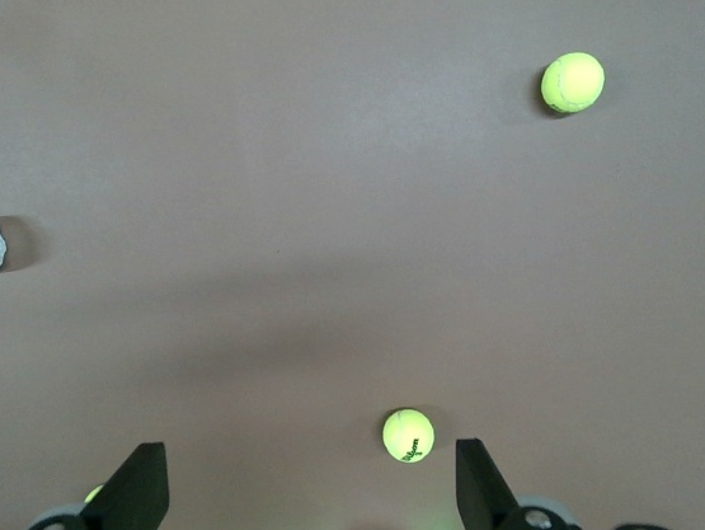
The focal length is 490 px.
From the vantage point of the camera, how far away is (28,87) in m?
0.614

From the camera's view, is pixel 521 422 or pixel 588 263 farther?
pixel 521 422

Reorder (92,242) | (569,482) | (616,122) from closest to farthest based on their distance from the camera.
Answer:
(616,122) < (92,242) < (569,482)

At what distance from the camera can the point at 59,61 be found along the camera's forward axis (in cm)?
60.8

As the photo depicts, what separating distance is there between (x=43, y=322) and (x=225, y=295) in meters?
0.262

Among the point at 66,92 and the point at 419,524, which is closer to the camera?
the point at 66,92

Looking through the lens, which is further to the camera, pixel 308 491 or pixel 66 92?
pixel 308 491

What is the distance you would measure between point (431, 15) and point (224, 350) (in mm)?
504

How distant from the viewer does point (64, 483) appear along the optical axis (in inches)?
28.18

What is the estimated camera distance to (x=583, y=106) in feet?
1.861

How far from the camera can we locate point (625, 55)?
0.595 meters

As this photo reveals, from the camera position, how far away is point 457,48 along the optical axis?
1.962ft

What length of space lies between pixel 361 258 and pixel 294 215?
0.104 m

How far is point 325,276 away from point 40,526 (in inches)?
21.78

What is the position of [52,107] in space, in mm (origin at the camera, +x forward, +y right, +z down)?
(619, -384, -201)

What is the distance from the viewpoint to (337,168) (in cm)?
62.7

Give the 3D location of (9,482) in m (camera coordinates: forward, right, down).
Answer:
(0.718, -0.513, 0.325)

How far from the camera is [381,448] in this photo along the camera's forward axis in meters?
0.696

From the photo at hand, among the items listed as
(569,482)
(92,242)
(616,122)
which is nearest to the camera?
(616,122)

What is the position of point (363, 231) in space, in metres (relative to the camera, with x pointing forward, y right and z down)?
(0.641, 0.015, -0.043)

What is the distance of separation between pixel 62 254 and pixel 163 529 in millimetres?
432

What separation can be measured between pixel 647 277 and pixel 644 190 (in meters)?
0.115

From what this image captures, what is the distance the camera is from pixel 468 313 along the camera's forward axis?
0.658 meters
